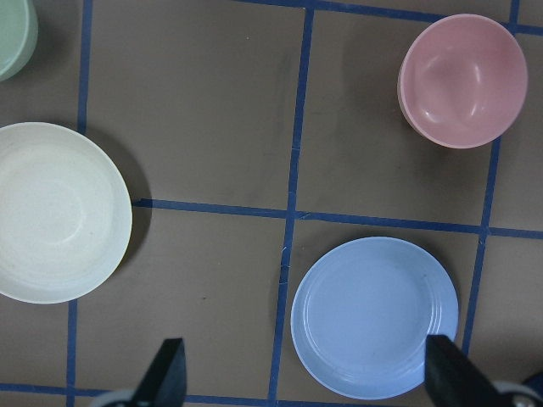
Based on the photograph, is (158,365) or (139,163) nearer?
(158,365)

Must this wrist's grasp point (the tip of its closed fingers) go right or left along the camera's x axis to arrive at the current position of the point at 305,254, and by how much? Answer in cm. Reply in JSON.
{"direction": "right", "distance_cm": 2.8}

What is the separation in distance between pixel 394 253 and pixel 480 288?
125 millimetres

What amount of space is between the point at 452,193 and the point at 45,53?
49.5 cm

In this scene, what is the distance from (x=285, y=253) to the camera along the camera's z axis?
1.558 ft

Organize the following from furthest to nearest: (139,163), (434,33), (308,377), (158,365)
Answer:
(308,377) > (139,163) > (434,33) > (158,365)

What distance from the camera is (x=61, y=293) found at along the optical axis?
0.45 meters

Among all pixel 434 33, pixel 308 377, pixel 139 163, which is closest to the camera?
pixel 434 33

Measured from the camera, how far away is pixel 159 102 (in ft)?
1.47

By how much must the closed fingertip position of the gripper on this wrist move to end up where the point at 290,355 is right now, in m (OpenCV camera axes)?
(0.010, 0.131, 0.329)

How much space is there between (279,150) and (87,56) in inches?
9.36

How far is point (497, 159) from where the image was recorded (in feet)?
1.55

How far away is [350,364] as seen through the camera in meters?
0.49

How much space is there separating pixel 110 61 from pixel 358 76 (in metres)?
0.28

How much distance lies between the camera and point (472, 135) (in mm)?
432

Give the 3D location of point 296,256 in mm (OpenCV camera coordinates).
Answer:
(28, 64, 476)

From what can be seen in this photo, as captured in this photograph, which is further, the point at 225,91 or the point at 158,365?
the point at 225,91

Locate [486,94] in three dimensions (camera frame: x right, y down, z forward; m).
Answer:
(0.239, -0.122, 0.441)

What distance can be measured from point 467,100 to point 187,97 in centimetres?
31.8

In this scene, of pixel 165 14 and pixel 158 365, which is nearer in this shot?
pixel 158 365

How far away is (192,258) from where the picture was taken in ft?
1.54

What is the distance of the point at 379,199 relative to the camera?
0.47 metres

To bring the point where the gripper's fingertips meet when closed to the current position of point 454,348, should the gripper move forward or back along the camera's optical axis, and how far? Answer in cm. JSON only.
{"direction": "back", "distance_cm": 2.7}

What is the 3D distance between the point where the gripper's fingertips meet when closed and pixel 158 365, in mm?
60

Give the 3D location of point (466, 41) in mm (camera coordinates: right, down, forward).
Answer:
(209, -176, 427)

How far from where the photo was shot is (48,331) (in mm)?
471

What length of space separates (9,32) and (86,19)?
8.2cm
